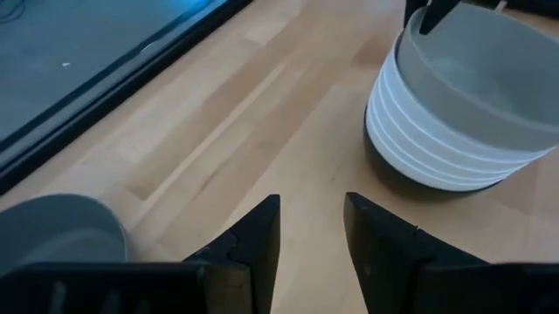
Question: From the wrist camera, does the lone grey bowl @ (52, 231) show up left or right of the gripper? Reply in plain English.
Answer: In this image, the lone grey bowl @ (52, 231) sits on the gripper's left.

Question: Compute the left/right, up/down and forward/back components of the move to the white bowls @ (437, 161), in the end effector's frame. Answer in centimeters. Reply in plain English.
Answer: In the end effector's frame, the offset from the fingertips to the white bowls @ (437, 161) is 12.7 centimeters to the right, 3.1 centimeters down and 13.7 centimeters forward.

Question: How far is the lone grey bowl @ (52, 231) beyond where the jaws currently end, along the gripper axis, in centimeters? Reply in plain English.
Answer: Looking down the gripper's axis, the fingertips are behind the lone grey bowl @ (52, 231) by 14.4 centimeters.

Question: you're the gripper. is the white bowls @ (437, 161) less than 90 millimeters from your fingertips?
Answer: no

